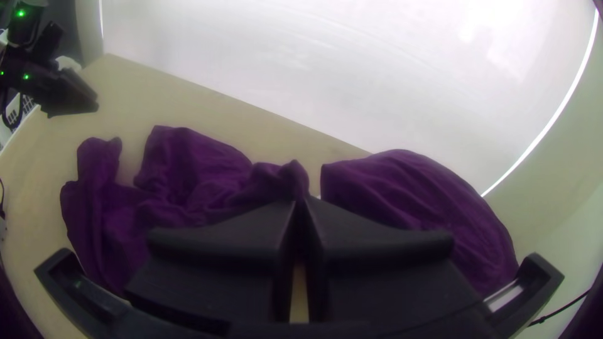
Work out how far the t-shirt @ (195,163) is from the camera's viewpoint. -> approx. 29cm
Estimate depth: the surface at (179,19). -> approx. 51cm
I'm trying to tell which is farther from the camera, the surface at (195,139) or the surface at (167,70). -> the surface at (167,70)
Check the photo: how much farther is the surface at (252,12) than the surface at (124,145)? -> approx. 13cm
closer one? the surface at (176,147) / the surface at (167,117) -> the surface at (176,147)
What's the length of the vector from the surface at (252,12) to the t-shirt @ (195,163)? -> approx. 39cm
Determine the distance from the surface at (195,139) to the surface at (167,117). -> approx. 14cm
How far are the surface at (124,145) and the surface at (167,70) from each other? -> approx. 45cm
